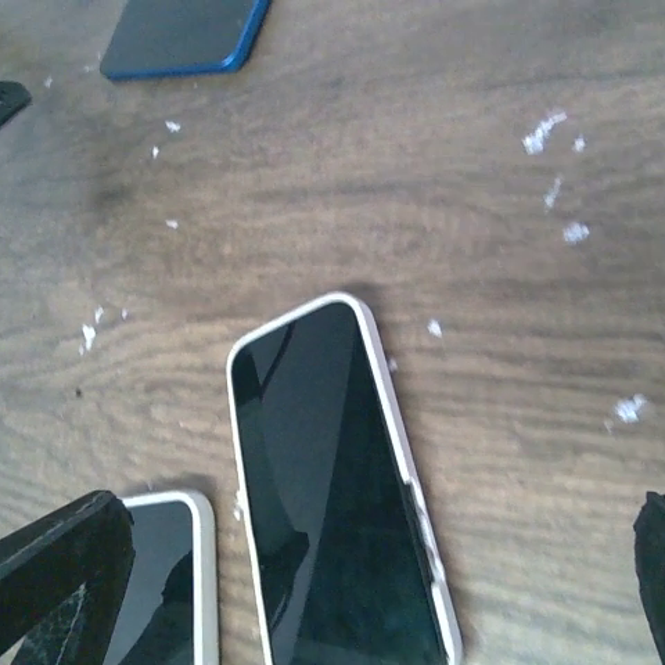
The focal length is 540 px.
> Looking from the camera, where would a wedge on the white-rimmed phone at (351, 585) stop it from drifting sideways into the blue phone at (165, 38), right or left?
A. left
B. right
A
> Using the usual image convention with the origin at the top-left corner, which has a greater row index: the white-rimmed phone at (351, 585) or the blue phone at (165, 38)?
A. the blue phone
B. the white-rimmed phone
B
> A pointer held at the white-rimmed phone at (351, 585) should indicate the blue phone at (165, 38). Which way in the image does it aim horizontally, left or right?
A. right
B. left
B
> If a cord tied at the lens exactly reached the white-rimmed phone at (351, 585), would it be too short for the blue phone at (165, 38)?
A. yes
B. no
A
